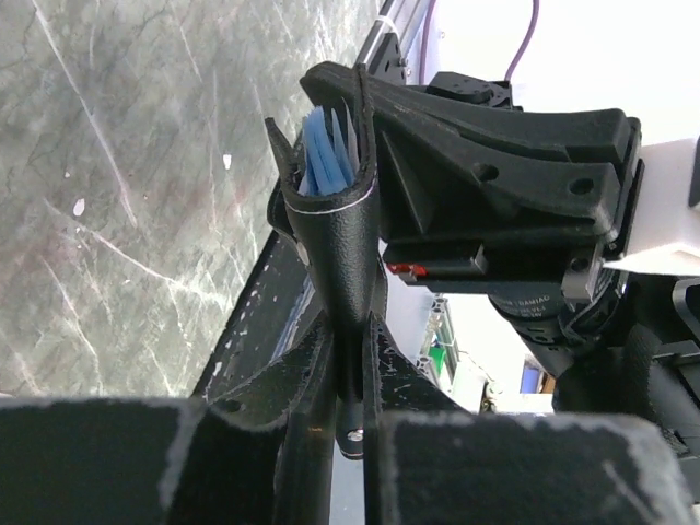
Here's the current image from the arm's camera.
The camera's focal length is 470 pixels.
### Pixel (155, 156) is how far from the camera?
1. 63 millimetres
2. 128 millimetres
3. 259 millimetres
3. 259 millimetres

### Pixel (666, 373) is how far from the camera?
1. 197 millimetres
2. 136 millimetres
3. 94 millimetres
1. 197 millimetres

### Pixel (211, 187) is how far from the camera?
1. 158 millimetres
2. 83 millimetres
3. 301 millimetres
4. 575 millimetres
3. 301 millimetres

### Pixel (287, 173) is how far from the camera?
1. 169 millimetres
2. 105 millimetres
2. 105 millimetres

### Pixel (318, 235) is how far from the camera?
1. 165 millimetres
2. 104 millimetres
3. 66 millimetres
2. 104 millimetres

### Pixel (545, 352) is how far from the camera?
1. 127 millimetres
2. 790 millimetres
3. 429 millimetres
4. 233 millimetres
4. 233 millimetres

